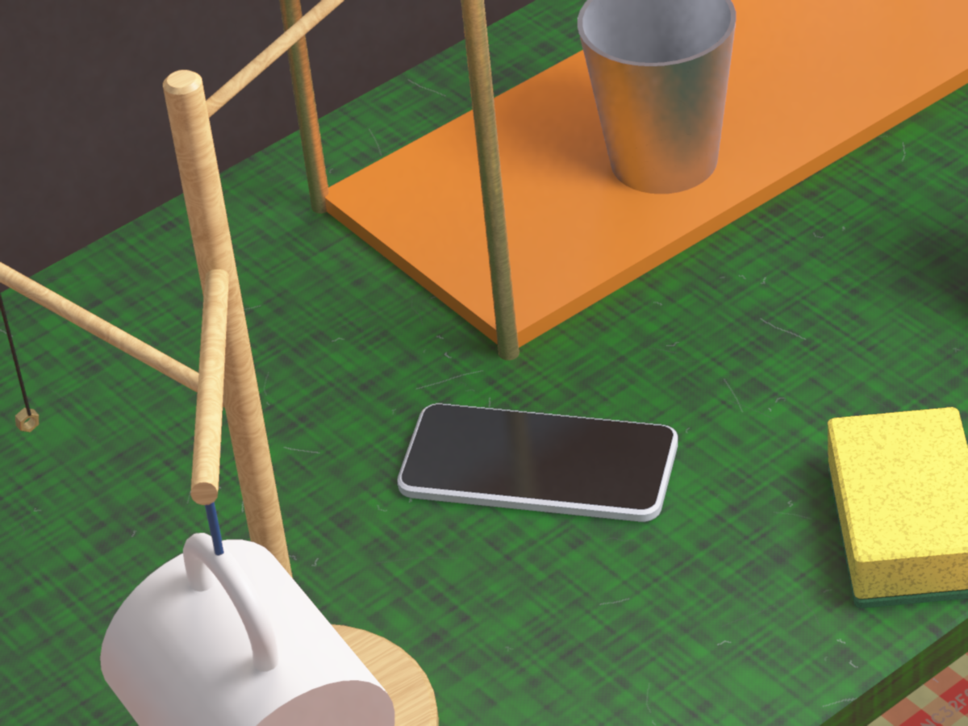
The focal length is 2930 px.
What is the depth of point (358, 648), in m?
1.453
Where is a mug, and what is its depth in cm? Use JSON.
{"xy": [234, 648], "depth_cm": 112.0}
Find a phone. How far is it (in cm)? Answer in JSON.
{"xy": [539, 462], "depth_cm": 155.0}
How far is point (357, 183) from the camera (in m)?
1.737
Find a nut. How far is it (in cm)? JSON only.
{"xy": [30, 423], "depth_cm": 136.6}
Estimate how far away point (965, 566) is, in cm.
144.7
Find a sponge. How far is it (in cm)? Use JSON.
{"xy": [902, 505], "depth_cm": 146.5}
